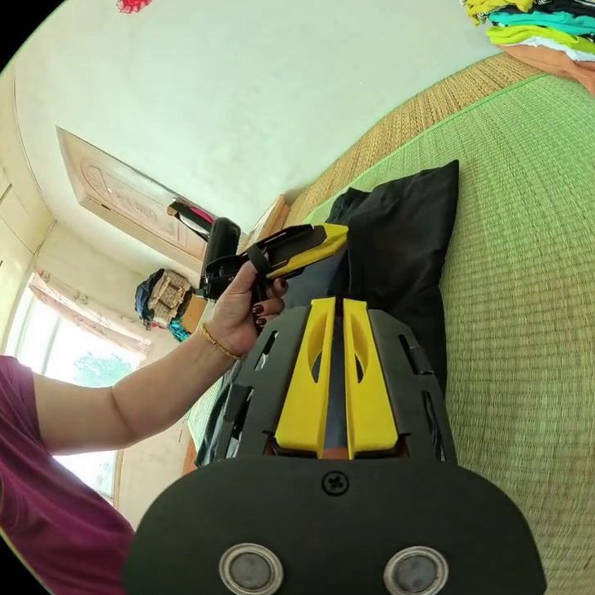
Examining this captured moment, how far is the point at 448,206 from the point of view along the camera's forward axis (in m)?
0.221

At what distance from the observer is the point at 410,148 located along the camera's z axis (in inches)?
14.78

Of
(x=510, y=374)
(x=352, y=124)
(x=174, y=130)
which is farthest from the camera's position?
(x=174, y=130)

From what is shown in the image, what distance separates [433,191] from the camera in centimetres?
24.9

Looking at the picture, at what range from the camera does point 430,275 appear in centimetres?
20.3

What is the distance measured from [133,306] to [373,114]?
3665 mm

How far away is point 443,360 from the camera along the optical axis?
16.0 cm

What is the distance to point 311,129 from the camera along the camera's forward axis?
0.737 m

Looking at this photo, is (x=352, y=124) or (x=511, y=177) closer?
(x=511, y=177)

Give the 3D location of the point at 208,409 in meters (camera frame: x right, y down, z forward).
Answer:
(-0.339, 0.399, 0.752)

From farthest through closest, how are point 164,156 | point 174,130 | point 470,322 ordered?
1. point 164,156
2. point 174,130
3. point 470,322

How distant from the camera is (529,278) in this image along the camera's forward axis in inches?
4.66

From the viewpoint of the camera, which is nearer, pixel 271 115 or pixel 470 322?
pixel 470 322

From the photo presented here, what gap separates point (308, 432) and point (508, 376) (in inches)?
6.01

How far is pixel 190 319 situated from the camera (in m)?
2.818

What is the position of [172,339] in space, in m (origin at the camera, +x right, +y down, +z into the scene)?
(-2.031, 0.633, 3.368)

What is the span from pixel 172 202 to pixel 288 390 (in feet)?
5.786

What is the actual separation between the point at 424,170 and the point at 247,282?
12.38 inches

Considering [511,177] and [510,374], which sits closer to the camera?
[510,374]

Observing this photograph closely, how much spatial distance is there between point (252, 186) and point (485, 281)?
118.6 cm

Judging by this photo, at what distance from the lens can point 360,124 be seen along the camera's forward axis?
65.5cm

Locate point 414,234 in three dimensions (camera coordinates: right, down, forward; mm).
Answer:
(142, -79, 249)

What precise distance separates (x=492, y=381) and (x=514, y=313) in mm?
57
